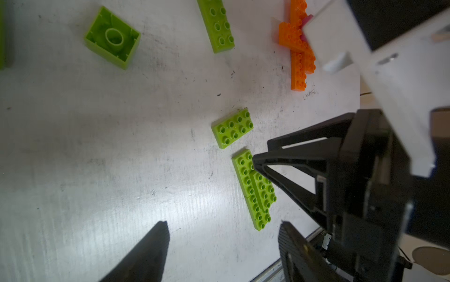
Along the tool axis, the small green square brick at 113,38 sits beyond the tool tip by 9.9cm.
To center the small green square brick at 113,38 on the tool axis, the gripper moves 9.8cm to the left and 10.1cm up.
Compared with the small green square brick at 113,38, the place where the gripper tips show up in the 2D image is lower.
